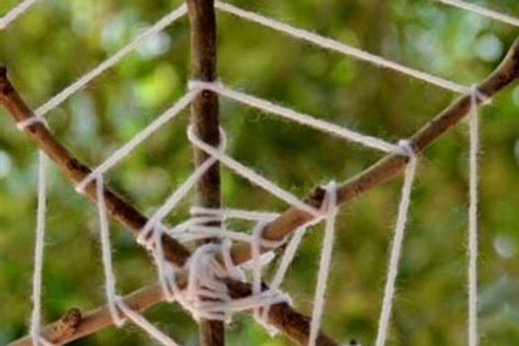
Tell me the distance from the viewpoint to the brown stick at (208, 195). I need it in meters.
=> Somewhere near 0.868 metres.
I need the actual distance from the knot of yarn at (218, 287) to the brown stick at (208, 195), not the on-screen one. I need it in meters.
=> Roughly 0.040 metres in a straight line.
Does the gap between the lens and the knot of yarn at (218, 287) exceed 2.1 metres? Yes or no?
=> No
